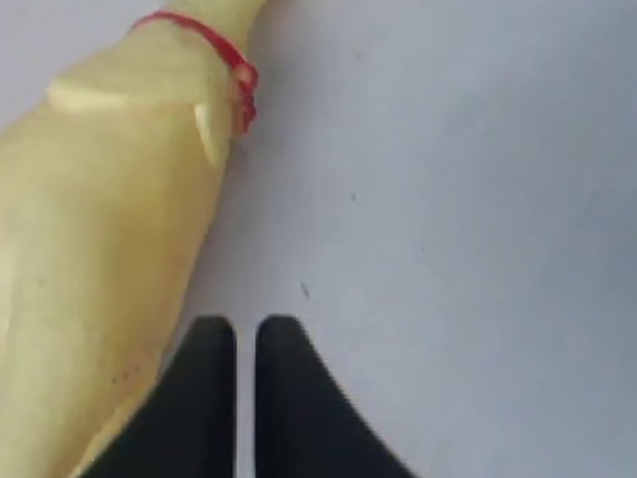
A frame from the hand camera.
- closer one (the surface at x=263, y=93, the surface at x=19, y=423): The surface at x=19, y=423
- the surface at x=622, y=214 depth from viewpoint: 32.2 cm
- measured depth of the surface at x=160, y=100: 23.1 cm
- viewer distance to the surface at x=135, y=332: 21.1 cm
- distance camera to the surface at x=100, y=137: 22.0 cm
